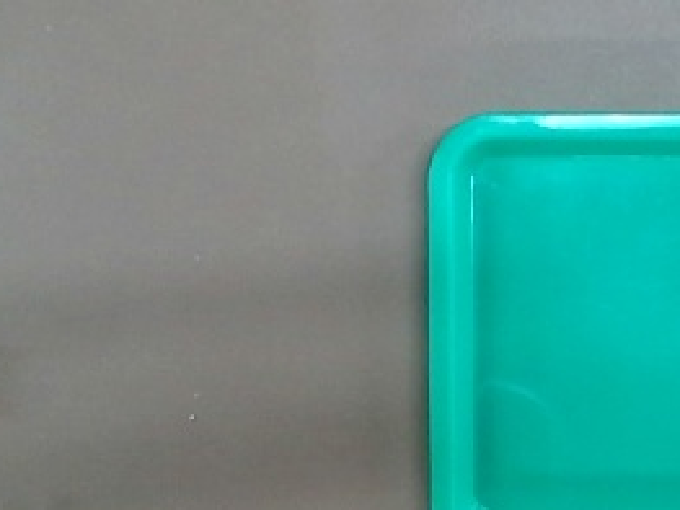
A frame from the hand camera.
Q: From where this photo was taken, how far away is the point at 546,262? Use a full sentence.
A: In this image, the depth of the point at 546,262 is roughly 58 cm.
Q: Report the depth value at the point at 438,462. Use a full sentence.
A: From the lens, the point at 438,462 is about 58 cm away.
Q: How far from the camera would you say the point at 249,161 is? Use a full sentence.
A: Relative to the camera, the point at 249,161 sits at a depth of 60 cm.
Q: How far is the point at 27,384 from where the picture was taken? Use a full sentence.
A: The distance between the camera and the point at 27,384 comes out to 64 cm.
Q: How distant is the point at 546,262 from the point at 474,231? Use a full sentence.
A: A string stretched from the point at 474,231 to the point at 546,262 would measure 5 cm.
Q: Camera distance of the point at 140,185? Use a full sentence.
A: The distance between the lens and the point at 140,185 is 61 cm.
